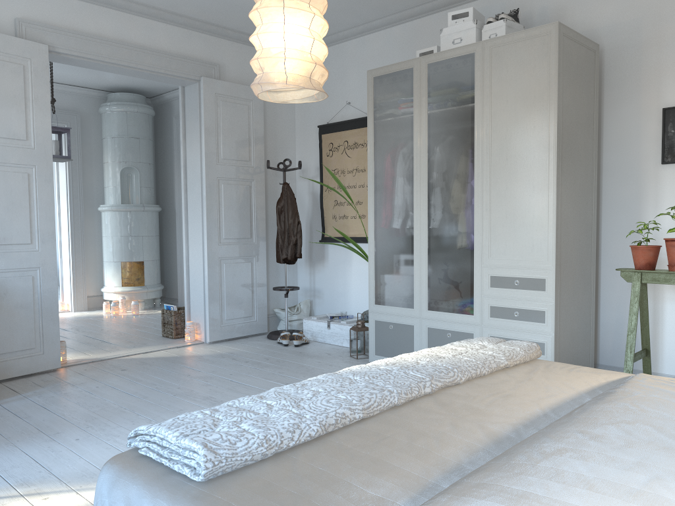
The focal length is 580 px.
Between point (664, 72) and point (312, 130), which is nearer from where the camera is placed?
point (664, 72)

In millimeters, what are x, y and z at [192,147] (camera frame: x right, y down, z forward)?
(-1307, -1048, 5255)

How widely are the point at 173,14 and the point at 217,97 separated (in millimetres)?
740

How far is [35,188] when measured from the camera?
412 cm

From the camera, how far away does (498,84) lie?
11.7 feet

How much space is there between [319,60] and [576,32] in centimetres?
190

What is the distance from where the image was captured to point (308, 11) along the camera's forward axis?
2345 millimetres

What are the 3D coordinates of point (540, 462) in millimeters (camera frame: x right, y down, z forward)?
(370, 362, 1065)

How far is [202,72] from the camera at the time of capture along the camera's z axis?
5.11 metres

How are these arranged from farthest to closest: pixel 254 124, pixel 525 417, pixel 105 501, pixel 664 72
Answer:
pixel 254 124, pixel 664 72, pixel 525 417, pixel 105 501

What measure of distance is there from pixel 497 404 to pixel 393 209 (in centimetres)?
528

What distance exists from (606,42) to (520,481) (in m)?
3.65

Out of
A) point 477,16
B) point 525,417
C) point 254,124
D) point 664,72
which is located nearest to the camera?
point 525,417

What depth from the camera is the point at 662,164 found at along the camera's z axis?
11.9 feet

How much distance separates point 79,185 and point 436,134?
14.7 feet

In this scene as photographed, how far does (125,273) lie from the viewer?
24.0 feet

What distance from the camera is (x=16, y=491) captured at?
2.31m

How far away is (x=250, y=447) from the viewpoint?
1192mm

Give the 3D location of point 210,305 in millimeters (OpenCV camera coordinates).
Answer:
(-1129, 371, 5202)

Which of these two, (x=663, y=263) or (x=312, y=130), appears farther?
(x=312, y=130)

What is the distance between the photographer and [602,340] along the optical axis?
3.93 metres

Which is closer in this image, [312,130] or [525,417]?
[525,417]

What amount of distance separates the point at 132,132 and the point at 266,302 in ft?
10.5
